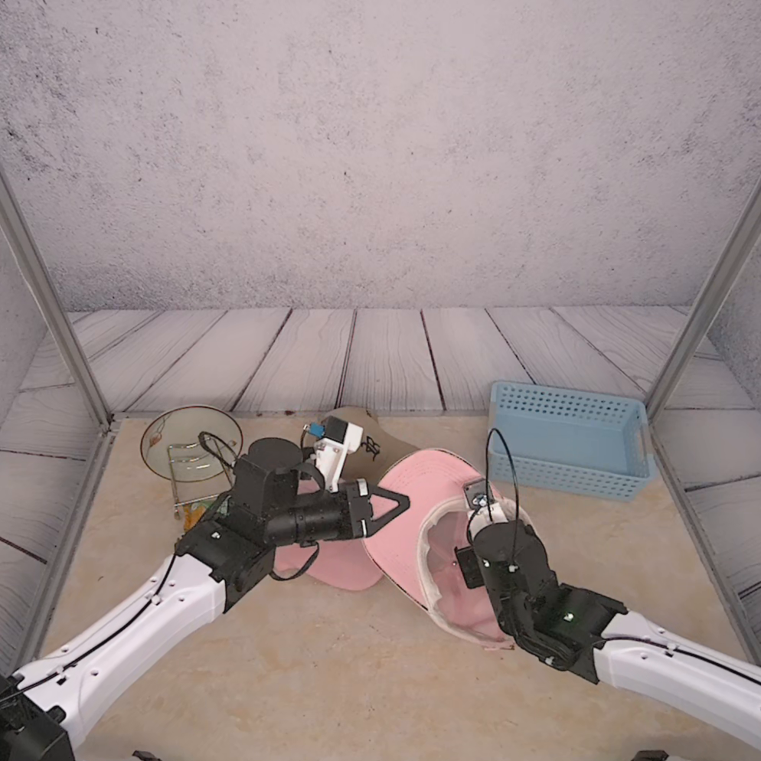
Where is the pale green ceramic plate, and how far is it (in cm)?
(171, 445), 100.6 cm
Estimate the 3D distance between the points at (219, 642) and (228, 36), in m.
0.86
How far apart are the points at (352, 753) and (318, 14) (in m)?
0.99
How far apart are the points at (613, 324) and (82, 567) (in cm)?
107.4
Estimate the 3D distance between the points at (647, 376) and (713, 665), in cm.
84.2
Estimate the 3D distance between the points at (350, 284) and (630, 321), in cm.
54.3
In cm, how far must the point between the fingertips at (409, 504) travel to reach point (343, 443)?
11.6
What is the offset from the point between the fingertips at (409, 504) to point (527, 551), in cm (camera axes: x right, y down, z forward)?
10.4, 3.6, -13.0
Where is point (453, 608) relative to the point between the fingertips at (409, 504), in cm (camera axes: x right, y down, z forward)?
6.7, 14.7, 7.3
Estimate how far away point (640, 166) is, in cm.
89.0
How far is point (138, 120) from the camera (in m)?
0.84
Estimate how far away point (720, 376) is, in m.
1.04
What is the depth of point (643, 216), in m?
0.94
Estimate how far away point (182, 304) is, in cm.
107.0
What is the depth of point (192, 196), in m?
0.92
